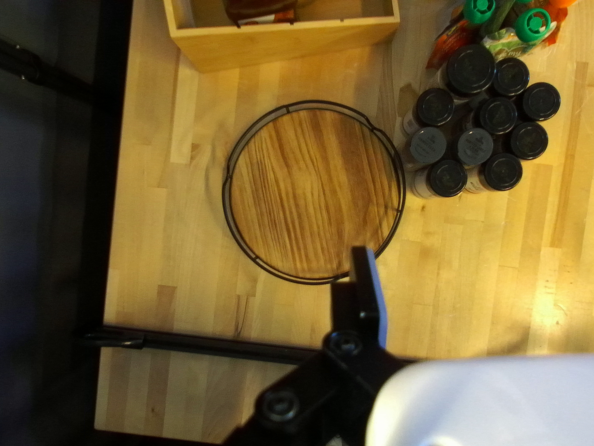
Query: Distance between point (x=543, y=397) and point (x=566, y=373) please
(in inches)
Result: That's roughly 0.3 in.
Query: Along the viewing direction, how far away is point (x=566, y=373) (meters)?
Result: I'd say 0.075 m.
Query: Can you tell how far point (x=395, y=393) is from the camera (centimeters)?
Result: Around 7.5 cm.
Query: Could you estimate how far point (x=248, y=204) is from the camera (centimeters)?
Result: Around 59.3 cm.
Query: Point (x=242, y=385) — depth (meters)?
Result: Its depth is about 0.627 m.
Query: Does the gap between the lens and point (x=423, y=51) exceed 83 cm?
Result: no
